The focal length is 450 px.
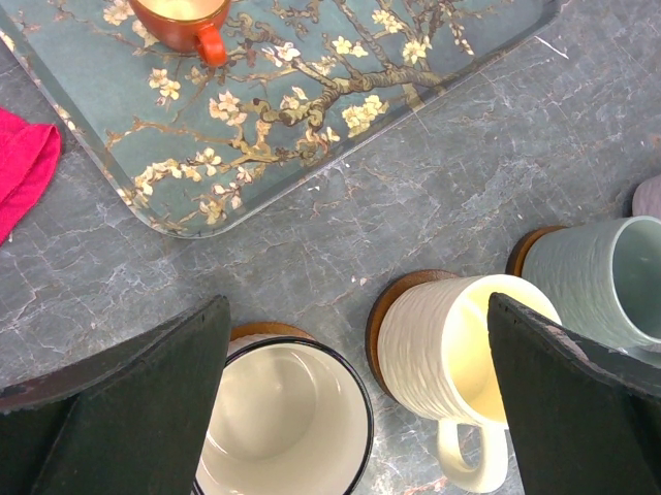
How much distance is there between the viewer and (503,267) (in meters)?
0.38

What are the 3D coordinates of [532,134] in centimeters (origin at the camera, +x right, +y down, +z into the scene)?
(19.0, -10.7, 40.7)

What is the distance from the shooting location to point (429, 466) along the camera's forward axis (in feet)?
1.08

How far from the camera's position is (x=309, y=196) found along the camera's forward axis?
0.34 m

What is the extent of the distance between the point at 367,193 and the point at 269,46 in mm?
133

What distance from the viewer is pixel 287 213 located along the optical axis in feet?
1.09

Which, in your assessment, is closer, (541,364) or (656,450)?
(656,450)

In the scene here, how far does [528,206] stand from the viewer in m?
0.39

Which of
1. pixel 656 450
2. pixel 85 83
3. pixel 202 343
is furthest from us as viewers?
pixel 85 83

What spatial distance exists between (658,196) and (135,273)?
444 mm

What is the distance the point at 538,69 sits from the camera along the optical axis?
1.385ft

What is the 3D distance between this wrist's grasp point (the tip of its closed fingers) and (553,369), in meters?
0.07

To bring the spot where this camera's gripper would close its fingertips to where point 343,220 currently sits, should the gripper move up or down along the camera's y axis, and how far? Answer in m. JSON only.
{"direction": "up", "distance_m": 0.040}

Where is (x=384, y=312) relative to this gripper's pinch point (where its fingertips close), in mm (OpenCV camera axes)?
(32, 30, 181)

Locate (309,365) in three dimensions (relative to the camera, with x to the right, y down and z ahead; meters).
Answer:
(-0.013, 0.078, 0.296)

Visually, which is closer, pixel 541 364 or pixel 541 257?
pixel 541 364

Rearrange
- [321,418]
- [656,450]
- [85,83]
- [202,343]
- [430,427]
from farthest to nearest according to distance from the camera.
[430,427]
[85,83]
[321,418]
[202,343]
[656,450]

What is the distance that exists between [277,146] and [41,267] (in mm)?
170

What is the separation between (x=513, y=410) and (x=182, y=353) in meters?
0.09

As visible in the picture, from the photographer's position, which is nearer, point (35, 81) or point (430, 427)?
point (35, 81)

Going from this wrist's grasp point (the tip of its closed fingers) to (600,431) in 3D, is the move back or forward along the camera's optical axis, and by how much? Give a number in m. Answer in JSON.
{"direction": "back", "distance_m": 0.073}

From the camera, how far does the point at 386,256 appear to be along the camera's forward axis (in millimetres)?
348

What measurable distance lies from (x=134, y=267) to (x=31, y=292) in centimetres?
5.8

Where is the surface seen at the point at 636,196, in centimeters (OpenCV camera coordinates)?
(30.2, -5.0, 41.7)

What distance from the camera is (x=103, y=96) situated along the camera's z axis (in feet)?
1.00

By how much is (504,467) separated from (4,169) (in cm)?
34.6

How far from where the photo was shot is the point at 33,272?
0.28 metres
